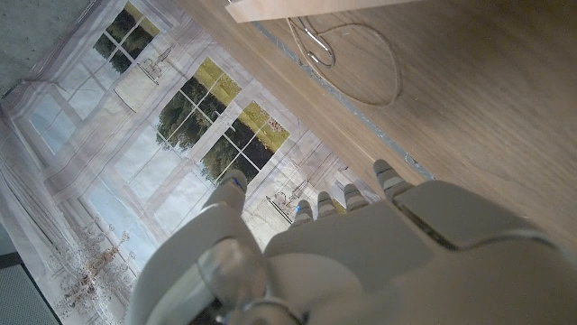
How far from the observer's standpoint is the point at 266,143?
55.6 centimetres

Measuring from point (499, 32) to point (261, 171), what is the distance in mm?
483

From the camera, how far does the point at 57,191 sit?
60.9 cm

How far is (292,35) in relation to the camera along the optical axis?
25.5cm

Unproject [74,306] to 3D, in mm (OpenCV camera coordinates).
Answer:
(-582, 354, 558)

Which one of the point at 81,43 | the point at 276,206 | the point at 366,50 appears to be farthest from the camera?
the point at 81,43

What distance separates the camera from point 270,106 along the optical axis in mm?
569

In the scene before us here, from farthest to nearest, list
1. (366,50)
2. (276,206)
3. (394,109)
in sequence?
1. (276,206)
2. (394,109)
3. (366,50)

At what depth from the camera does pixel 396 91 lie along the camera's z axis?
187 mm

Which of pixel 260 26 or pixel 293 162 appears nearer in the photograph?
pixel 260 26

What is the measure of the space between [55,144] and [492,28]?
0.992m

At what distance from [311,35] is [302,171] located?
34.6 centimetres

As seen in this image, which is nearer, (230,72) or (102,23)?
(230,72)

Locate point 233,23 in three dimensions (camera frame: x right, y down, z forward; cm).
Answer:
(-9.6, -25.1, 38.3)

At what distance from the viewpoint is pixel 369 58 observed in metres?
0.182

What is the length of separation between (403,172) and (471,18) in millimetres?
230

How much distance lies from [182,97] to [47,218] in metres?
0.519

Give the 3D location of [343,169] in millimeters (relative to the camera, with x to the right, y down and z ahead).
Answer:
(156, 4, 531)

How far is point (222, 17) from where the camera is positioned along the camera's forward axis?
0.412 meters

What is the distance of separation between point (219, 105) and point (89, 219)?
1.613 ft

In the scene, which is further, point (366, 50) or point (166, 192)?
point (166, 192)

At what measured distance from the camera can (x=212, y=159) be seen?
56.6 cm

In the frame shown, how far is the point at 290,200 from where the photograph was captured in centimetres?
52.8
